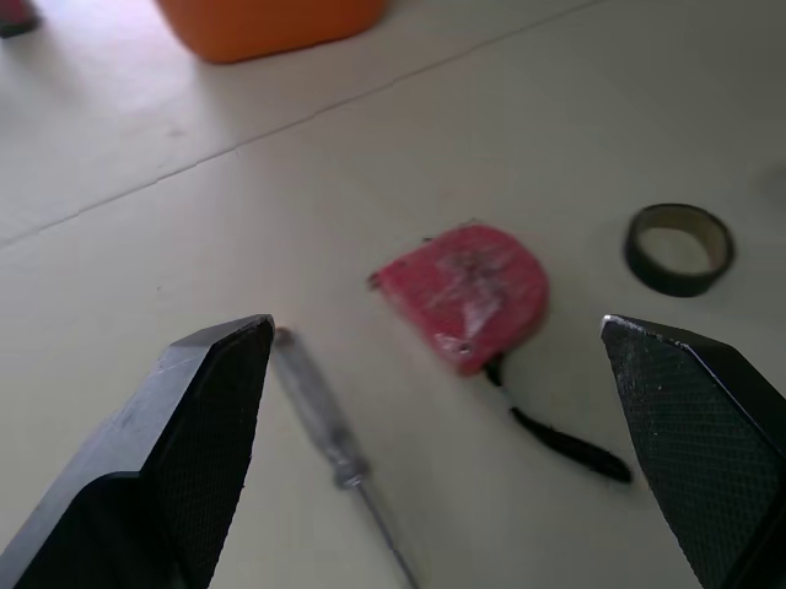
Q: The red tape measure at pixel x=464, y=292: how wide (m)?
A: Somewhere near 0.056 metres.
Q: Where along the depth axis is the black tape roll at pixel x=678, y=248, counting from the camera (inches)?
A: Looks like 8.1 inches.
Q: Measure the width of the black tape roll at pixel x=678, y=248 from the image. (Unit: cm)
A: It measures about 4.3 centimetres.
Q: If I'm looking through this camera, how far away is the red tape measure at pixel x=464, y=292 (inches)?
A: 7.4 inches.
